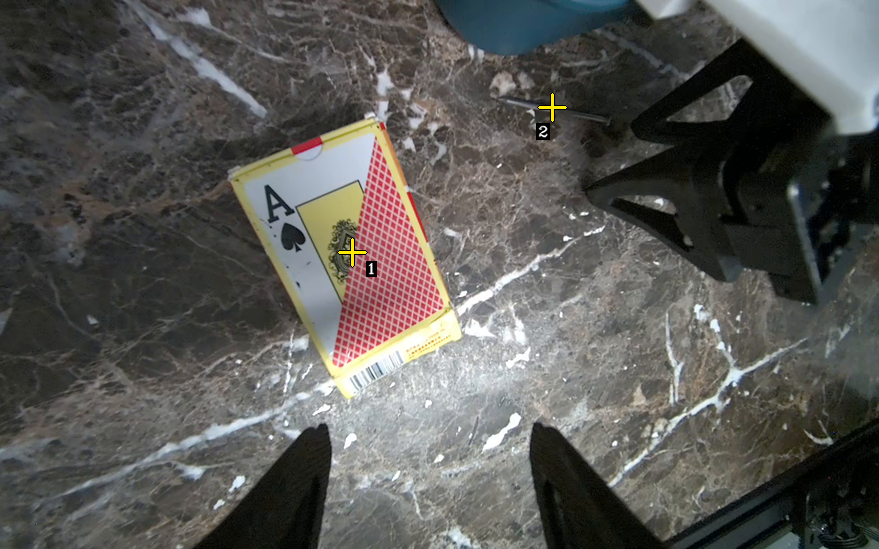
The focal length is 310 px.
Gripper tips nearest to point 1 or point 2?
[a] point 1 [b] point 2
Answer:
a
